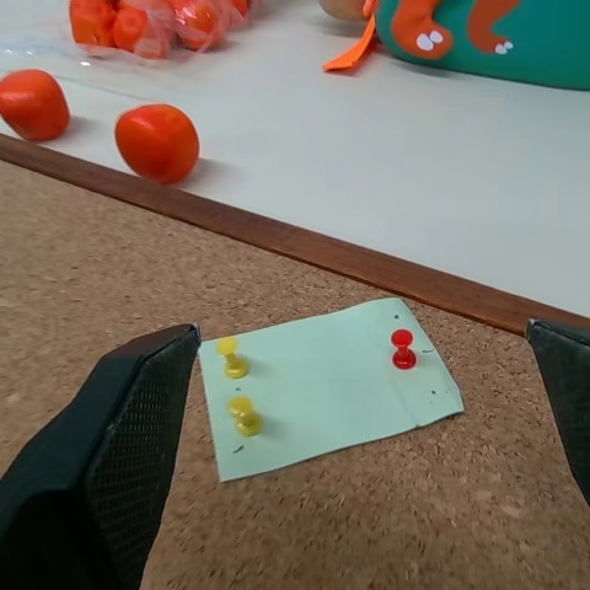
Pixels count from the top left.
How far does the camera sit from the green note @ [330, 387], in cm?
14.8 centimeters from the camera.
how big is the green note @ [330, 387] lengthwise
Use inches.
close to 3.0 inches
